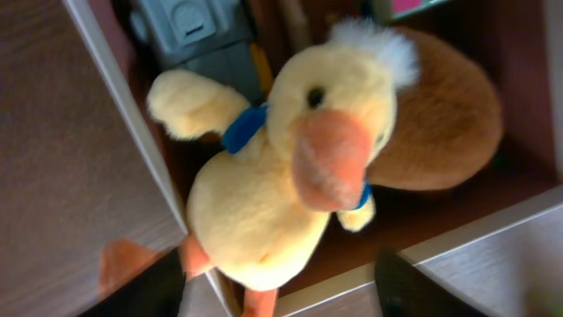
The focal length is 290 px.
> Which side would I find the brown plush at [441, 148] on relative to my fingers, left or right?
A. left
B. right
B
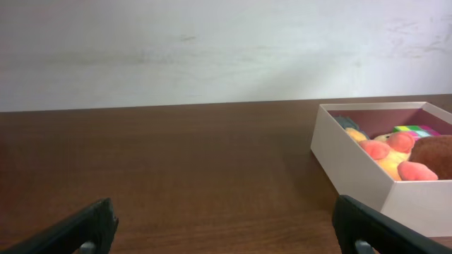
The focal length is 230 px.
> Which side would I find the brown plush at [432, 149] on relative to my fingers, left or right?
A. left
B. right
B
